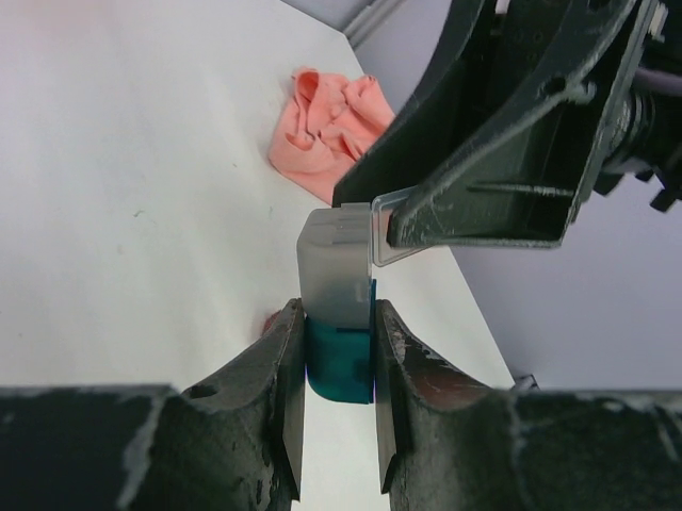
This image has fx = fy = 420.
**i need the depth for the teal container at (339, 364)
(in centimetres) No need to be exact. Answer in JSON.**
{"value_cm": 12}

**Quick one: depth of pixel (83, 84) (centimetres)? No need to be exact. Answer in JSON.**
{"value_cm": 34}

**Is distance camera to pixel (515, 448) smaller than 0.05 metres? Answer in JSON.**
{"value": true}

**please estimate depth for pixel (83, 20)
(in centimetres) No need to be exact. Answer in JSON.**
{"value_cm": 37}

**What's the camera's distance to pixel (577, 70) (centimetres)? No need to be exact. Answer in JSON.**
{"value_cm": 14}

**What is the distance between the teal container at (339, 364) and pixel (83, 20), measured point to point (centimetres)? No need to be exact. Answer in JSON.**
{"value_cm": 42}

